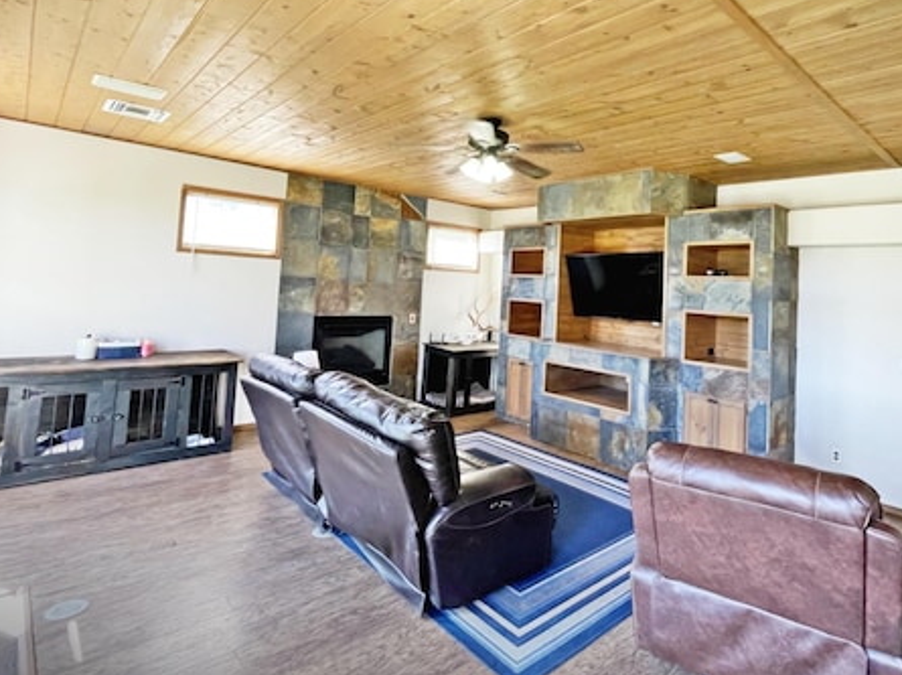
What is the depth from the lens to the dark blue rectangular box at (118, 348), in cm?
463.7
